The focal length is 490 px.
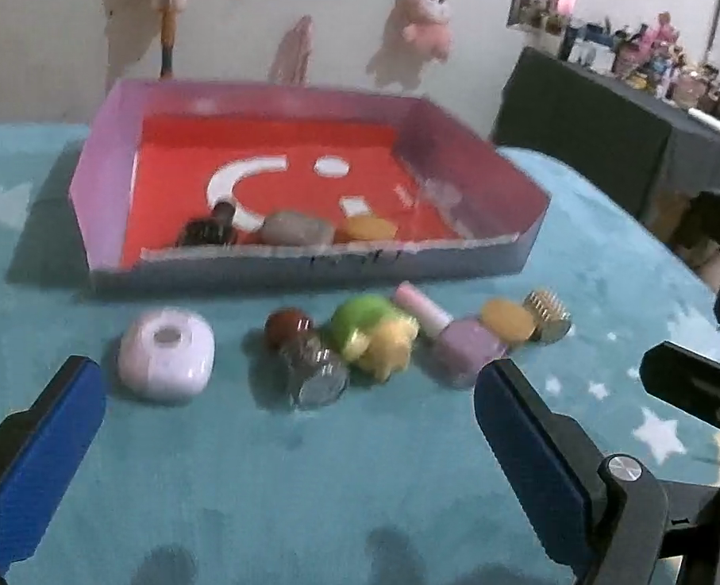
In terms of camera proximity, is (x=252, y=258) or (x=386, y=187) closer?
(x=252, y=258)

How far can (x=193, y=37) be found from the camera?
113.2 centimetres

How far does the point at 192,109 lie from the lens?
41.3 cm

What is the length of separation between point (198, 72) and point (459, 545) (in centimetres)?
132.8

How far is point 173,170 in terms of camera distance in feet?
1.280

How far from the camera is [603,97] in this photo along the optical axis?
46.84 inches

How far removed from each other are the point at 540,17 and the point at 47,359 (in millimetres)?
1725

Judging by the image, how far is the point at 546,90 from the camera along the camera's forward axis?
4.594 ft

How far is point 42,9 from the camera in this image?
0.924 metres

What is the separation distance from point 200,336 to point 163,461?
65mm

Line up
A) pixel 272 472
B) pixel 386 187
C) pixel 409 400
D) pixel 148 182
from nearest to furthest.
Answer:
1. pixel 272 472
2. pixel 409 400
3. pixel 148 182
4. pixel 386 187

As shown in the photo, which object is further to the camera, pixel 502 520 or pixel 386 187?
pixel 386 187

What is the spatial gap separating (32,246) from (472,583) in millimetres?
324

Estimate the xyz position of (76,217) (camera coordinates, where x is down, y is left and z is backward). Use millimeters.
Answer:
(-37, 147, -223)

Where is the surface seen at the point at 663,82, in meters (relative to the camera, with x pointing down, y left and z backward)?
(-0.719, -1.170, -1.454)

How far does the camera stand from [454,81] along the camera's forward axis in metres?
1.492

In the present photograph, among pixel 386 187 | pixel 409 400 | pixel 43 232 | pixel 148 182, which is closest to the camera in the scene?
pixel 409 400

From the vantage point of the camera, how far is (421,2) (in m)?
1.199

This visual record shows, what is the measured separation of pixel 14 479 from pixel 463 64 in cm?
164.7

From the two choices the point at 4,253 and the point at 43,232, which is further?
the point at 43,232

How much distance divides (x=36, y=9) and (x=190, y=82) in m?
1.014

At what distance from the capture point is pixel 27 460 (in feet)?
0.222

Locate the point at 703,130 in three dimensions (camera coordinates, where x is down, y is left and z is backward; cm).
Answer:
(-42.6, -105.1, -114.2)
